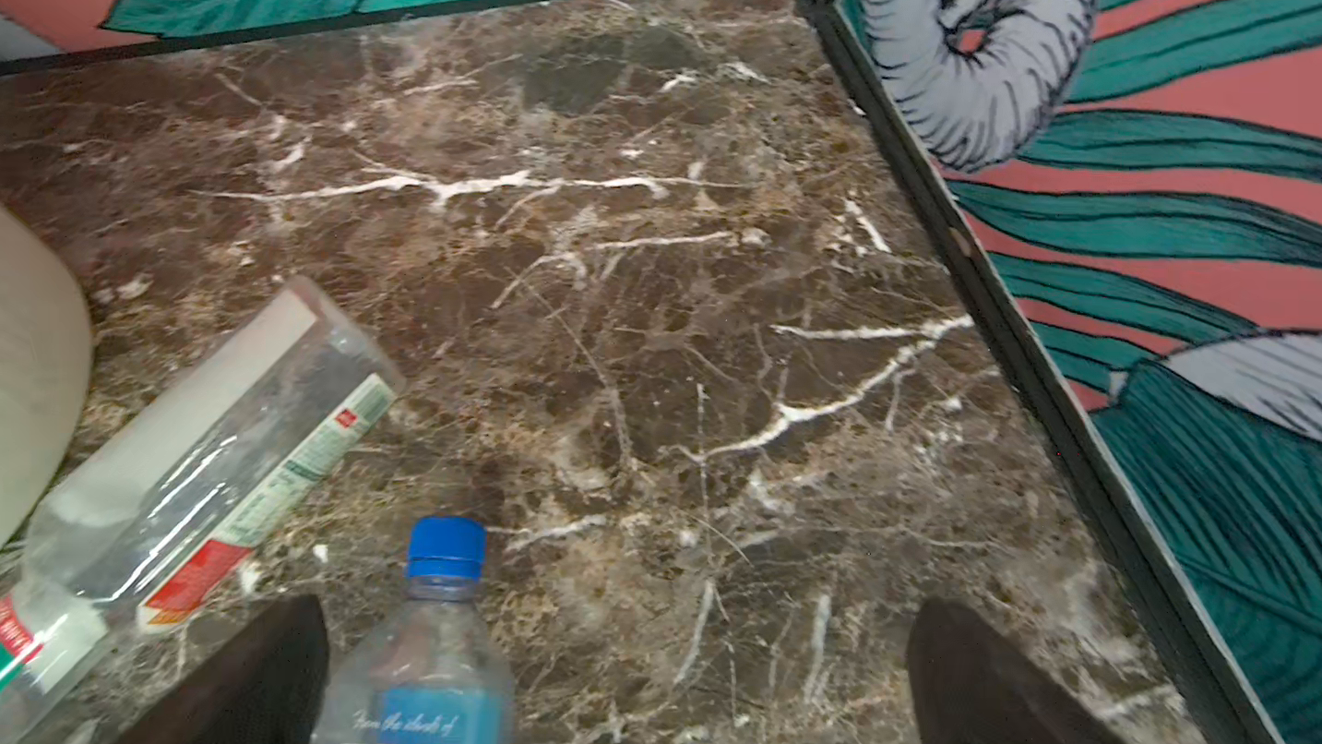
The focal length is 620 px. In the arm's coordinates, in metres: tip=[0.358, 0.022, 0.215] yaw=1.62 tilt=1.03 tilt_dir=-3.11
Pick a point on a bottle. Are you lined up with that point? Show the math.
Bottle: at (168, 507)
Where the gripper would land, going straight down: (595, 680)
Error right in the image ≈ -0.162 m
Error up in the image ≈ 0.052 m
Image right, in the arm's axes = (cos(yaw), sin(yaw)) = (cos(1.62), sin(1.62)) = (-0.049, 0.999)
Image up, in the arm's axes = (-sin(yaw), cos(yaw)) = (-0.999, -0.049)
Move = error right × image right + error up × image up = -0.162 × (-0.049, 0.999) + 0.052 × (-0.999, -0.049) = (-0.044, -0.164) m
Goal = tip + move = (0.358, 0.022) + (-0.044, -0.164) = (0.314, -0.142) m
Distance to move = √((-0.044)² + (-0.164)²) = 0.170 m
Lined up (within 0.02 m)? 0.170 ≥ 0.02, so no
